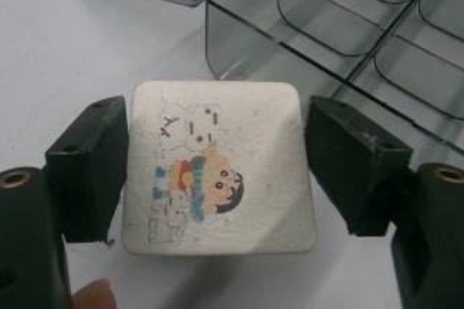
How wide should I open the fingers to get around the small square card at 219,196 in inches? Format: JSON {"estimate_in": 2.1}
